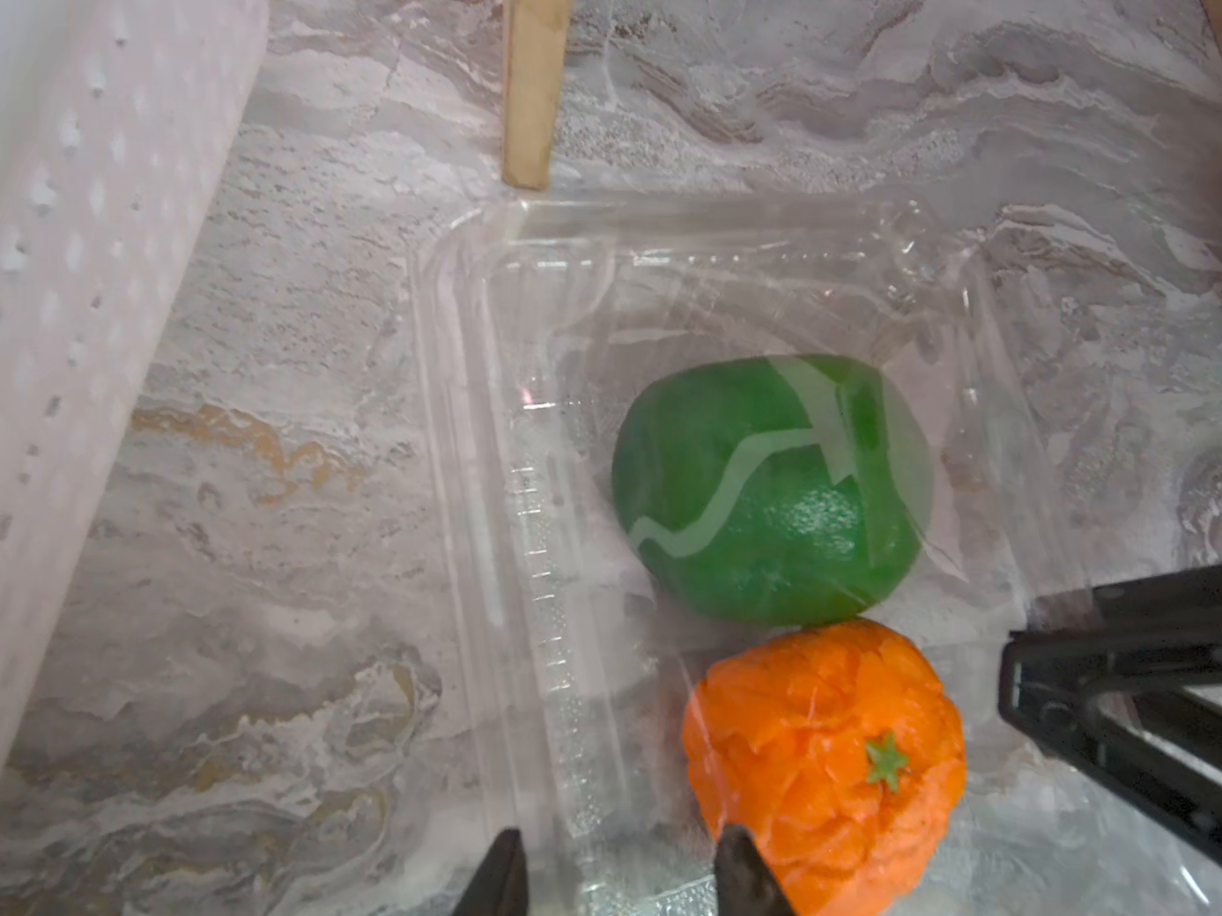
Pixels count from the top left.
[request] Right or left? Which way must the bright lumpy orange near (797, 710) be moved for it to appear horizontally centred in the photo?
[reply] left
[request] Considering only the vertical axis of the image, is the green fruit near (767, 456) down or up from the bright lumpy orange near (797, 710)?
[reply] up
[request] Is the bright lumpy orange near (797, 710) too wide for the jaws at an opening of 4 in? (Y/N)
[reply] N
